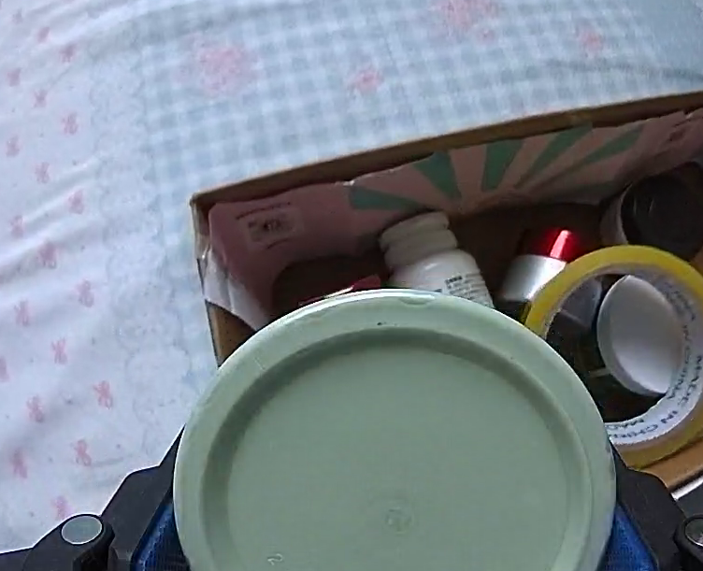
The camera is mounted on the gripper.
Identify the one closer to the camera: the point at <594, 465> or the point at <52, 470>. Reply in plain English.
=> Of the point at <594, 465> and the point at <52, 470>, the shallower in depth is the point at <594, 465>.
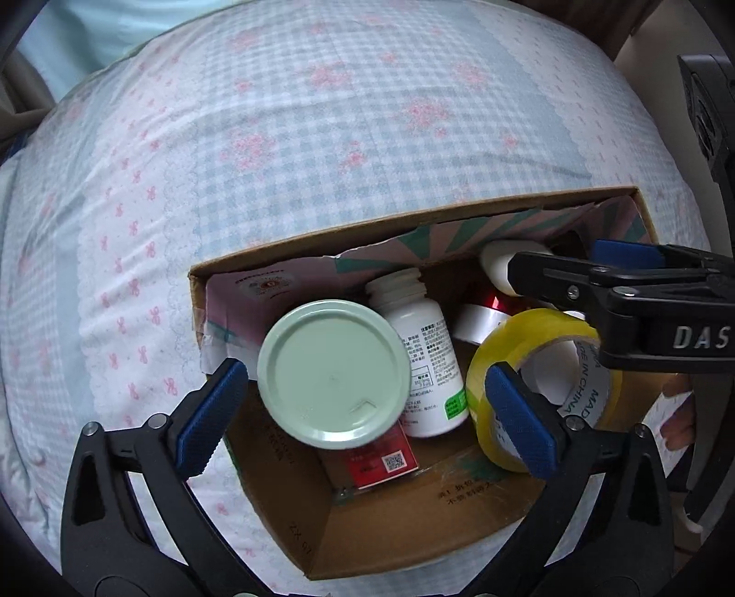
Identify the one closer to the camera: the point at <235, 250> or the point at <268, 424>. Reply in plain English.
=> Of the point at <235, 250> and the point at <268, 424>, the shallower in depth is the point at <268, 424>.
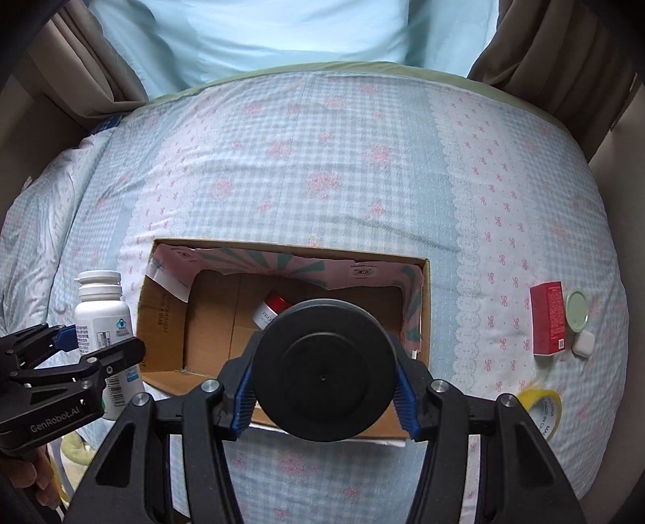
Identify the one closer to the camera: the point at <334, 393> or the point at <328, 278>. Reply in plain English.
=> Of the point at <334, 393> and the point at <328, 278>, the shallower in depth is the point at <334, 393>.
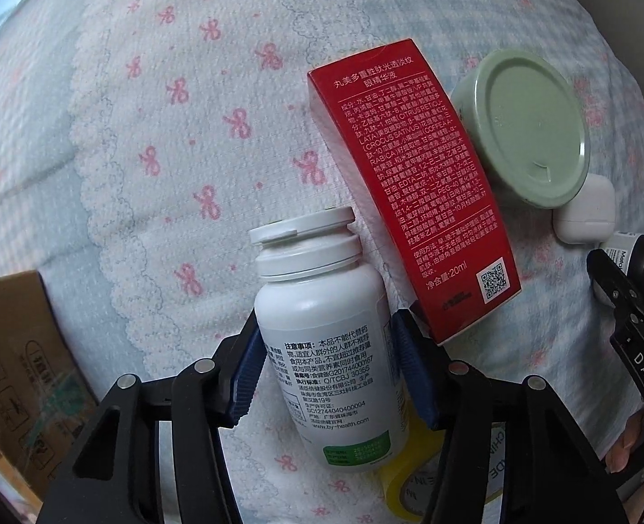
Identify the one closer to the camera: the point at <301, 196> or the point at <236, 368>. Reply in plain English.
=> Of the point at <301, 196> and the point at <236, 368>, the shallower in depth is the point at <236, 368>.
